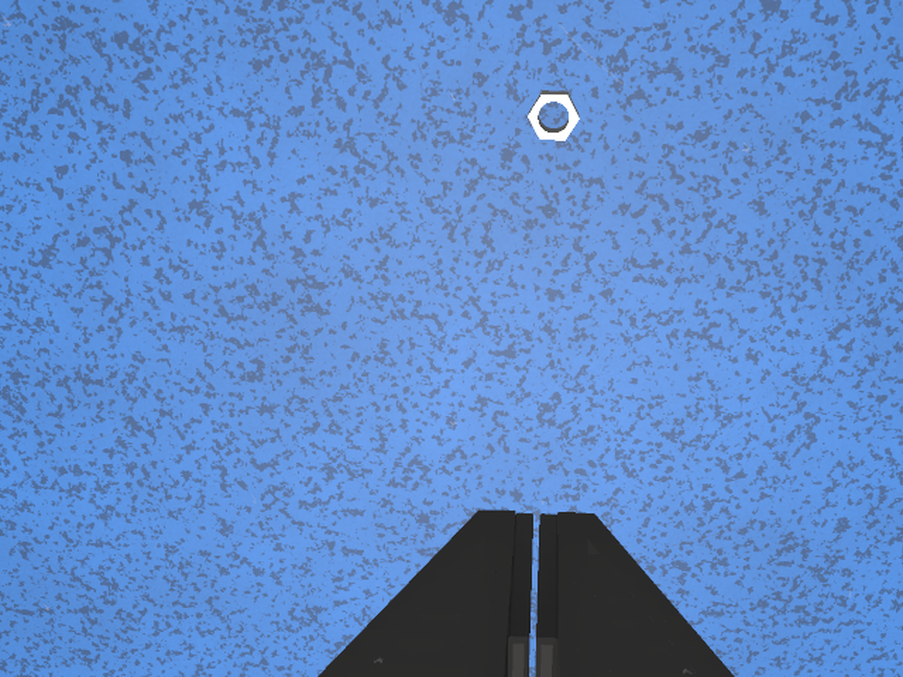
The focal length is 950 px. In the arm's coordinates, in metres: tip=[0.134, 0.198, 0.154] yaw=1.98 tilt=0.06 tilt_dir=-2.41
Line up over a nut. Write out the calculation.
Nut: pixel (545, 130)
Spot straight below the gripper: (553, 242)
Gap right in the image ≈ -0.002 m
Gap up in the image ≈ 0.027 m
Image right, in the arm's axes = (cos(yaw), sin(yaw)) = (cos(1.98), sin(1.98)) = (-0.398, 0.917)
Image up, in the arm's axes = (-sin(yaw), cos(yaw)) = (-0.917, -0.398)
Move = gap right × image right + gap up × image up = -0.002 × (-0.398, 0.917) + 0.027 × (-0.917, -0.398) = (-0.024, -0.013) m
Target = tip + move = (0.134, 0.198) + (-0.024, -0.013) = (0.110, 0.185) m
Length of the move = √((-0.024)² + (-0.013)²) = 0.027 m
Lined up before moving (within 0.02 m)? 0.027 ≥ 0.02, so no
